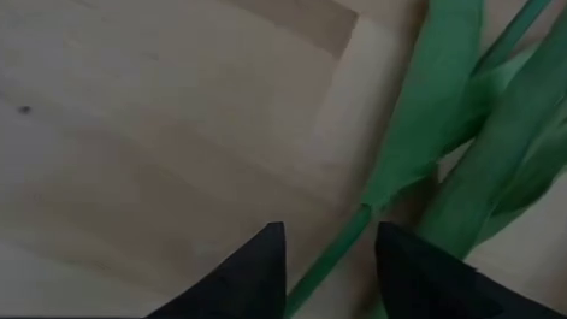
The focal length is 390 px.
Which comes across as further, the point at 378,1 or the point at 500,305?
the point at 378,1

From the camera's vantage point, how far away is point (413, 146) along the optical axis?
0.11 meters

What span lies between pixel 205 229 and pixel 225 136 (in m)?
0.03

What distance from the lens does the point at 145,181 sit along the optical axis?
0.11 meters

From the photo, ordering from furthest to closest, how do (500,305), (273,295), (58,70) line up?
(58,70)
(273,295)
(500,305)

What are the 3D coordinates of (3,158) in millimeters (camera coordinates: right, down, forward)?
(-72, 0, 102)

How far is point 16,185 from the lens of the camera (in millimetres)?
103

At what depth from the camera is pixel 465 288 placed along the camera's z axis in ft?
0.21

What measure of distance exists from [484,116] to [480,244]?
43 mm

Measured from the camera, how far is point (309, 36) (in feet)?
0.36

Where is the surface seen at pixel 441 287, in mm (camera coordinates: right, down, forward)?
(27, 22, 66)

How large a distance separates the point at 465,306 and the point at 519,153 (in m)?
0.07

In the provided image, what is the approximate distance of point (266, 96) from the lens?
110 millimetres

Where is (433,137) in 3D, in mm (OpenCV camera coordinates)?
(42, -6, 109)

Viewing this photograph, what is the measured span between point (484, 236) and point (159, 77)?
107mm

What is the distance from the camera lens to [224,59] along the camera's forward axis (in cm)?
10.8

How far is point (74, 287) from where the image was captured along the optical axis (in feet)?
0.35

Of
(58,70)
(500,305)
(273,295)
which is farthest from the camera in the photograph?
(58,70)

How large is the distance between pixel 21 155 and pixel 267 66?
0.225ft

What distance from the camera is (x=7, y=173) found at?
10.3 cm

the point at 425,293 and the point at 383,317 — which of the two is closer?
the point at 425,293

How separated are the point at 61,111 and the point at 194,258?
53 mm

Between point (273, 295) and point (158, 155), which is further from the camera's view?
point (158, 155)
